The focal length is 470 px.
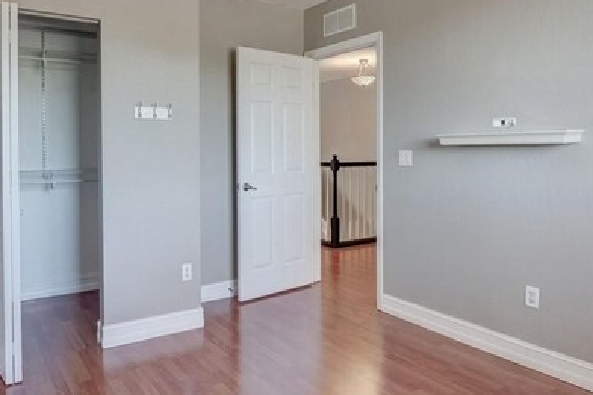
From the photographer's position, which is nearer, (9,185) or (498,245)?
(9,185)

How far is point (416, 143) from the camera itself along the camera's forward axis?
11.4ft

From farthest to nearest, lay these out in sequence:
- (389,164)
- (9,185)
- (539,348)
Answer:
(389,164) → (539,348) → (9,185)

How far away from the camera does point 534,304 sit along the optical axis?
288 centimetres

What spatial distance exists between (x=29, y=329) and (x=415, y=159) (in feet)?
9.80

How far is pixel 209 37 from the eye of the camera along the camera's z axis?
3873 millimetres

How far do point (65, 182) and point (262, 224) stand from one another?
1.77 meters

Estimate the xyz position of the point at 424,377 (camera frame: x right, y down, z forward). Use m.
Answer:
(0.70, 0.98, 2.76)

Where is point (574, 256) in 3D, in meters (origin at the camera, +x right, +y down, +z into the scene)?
(1.49, 0.31, 2.68)

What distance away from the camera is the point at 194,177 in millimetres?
3367

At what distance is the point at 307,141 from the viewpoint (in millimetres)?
4320

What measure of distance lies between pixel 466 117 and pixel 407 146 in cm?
51

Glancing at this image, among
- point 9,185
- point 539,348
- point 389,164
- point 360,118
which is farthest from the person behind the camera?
point 360,118

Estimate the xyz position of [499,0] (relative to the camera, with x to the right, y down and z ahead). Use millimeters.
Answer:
(1241, -1209, 2885)

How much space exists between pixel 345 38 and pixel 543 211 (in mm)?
2096

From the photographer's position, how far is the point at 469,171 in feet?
10.3

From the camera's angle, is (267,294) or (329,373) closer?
(329,373)

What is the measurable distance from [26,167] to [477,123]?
353 cm

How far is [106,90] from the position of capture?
9.60ft

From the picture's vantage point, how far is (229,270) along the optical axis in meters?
4.14

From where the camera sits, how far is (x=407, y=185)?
3569 millimetres

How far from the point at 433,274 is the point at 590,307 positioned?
99 cm

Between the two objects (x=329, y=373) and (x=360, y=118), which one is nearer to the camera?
(x=329, y=373)
